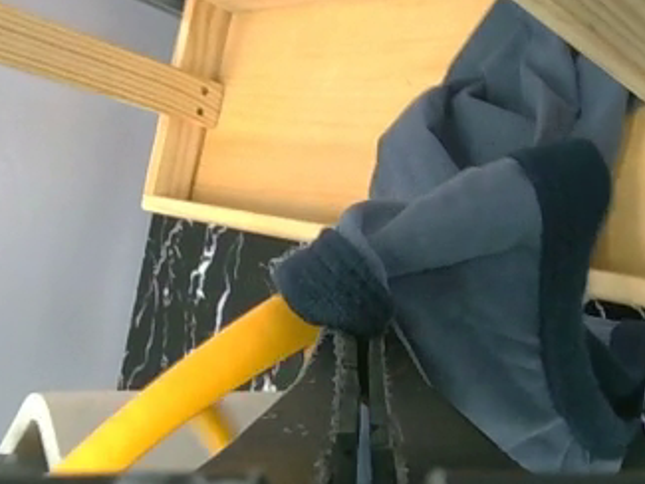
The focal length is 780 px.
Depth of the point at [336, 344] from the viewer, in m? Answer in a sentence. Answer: From where the picture was taken, the point at [336, 344] is about 0.128 meters away.
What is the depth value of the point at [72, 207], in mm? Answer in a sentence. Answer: The camera is separated from the point at [72, 207] by 836 millimeters.
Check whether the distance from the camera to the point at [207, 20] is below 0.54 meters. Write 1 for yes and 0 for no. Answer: 0
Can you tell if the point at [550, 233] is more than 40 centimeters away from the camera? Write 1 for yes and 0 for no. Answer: 0
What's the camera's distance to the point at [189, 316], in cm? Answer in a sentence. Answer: The point at [189, 316] sits 80.3 centimeters from the camera.
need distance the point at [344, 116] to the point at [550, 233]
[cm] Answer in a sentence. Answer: A straight line from the point at [344, 116] to the point at [550, 233] would be 55.6 centimeters long.
